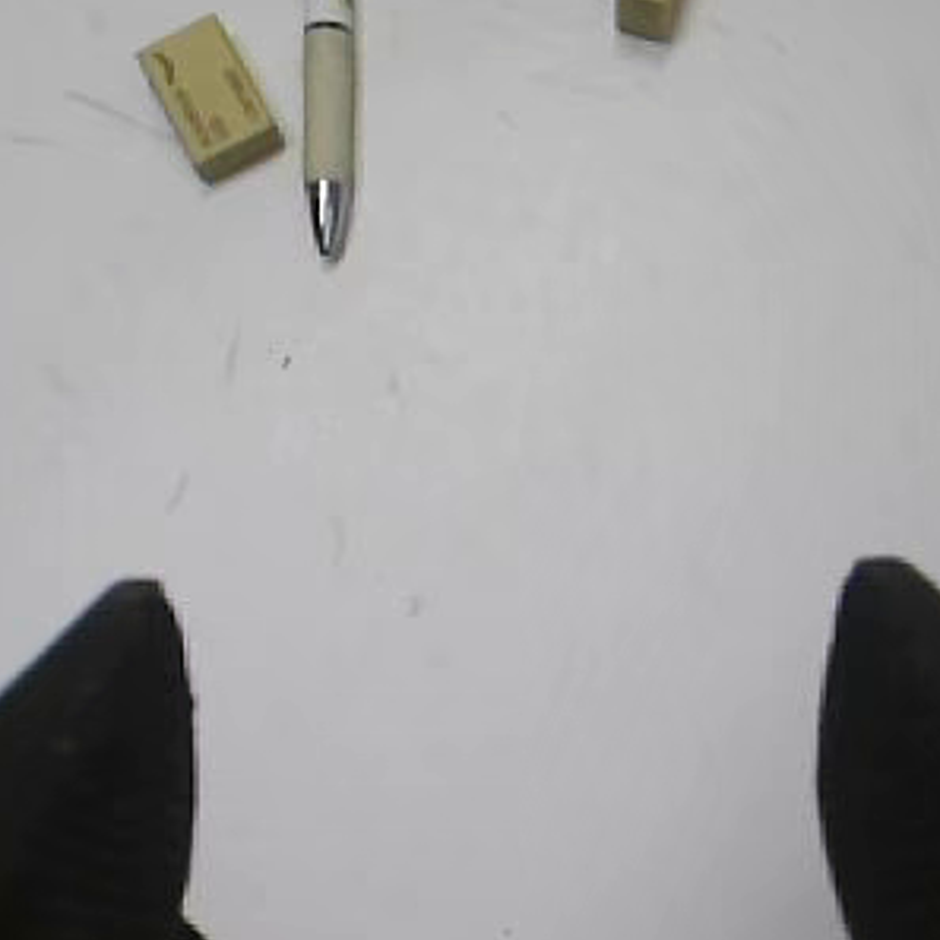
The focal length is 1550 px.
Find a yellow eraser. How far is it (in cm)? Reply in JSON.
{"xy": [197, 74], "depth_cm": 35.5}
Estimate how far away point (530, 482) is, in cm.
33.9
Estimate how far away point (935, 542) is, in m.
0.331
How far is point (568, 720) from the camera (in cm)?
32.6
